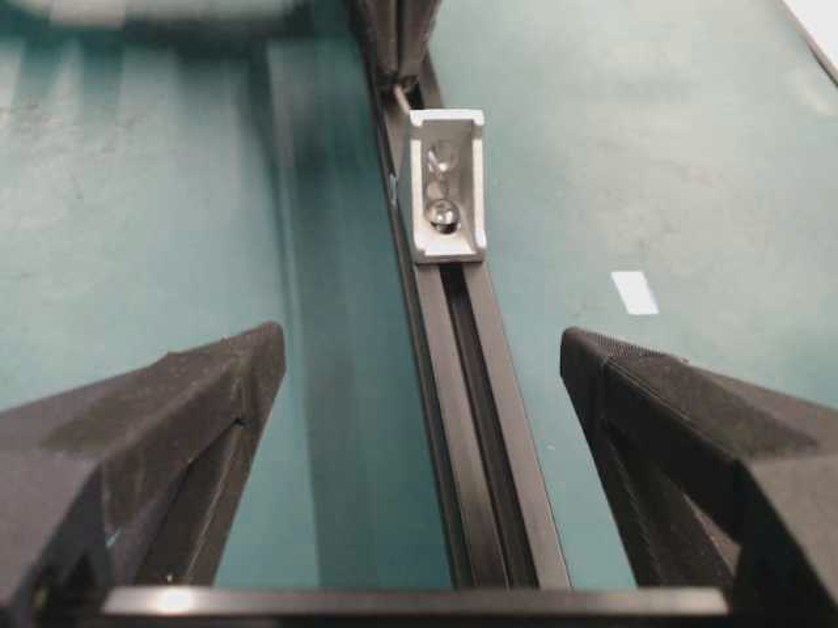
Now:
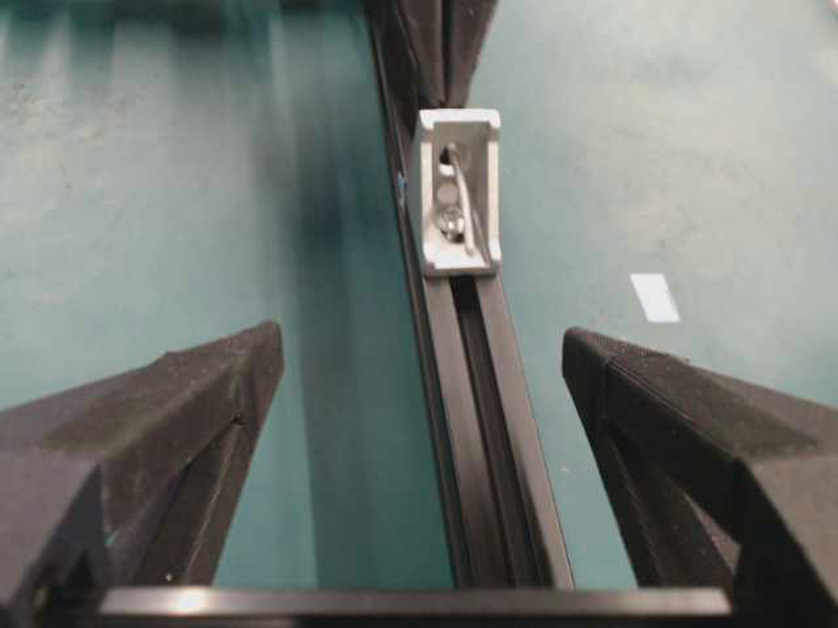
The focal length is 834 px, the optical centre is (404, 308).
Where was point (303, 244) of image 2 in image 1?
[301, 246]
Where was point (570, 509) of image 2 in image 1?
[557, 485]
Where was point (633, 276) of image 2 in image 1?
[613, 273]
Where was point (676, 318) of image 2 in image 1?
[655, 311]
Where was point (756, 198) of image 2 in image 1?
[730, 203]
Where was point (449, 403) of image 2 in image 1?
[440, 375]
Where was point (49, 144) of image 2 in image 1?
[61, 157]
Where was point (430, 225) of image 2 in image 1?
[420, 216]
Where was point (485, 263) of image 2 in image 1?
[472, 251]
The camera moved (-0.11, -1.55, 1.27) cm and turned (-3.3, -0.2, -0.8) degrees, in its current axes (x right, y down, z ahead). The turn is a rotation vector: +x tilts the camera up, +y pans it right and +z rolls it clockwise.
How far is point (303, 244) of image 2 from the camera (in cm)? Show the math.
Match in image 1: (301, 246)
Lens distortion: small
Without the rotation = (301, 246) rotated by (3.3, 0.2, 0.8) degrees = (305, 196)
Disparity in y = 196 − 244 = -48 px
Pixels from centre = 196 − 308 = -112 px
Depth = (focal length × move down − pixels from centre × move ahead) ÷ disparity = (834 × (-1.55) − (-112) × 1.27) ÷ (-48) = (-1292.7 − (-142.24)) ÷ (-48) = -1150.46 ÷ (-48) = 24.0 cm
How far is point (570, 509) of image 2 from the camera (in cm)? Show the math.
Match in image 1: (557, 485)
Lens distortion: small
Without the rotation = (557, 485) rotated by (3.3, 0.2, 0.8) degrees = (556, 438)
Disparity in y = 438 − 509 = -71 px
Pixels from centre = 438 − 308 = 130 px
Depth = (focal length × move down − pixels from centre × move ahead) ÷ disparity = (834 × (-1.55) − 130 × 1.27) ÷ (-71) = (-1292.7 − 165.1) ÷ (-71) = -1457.8 ÷ (-71) = 20.5 cm
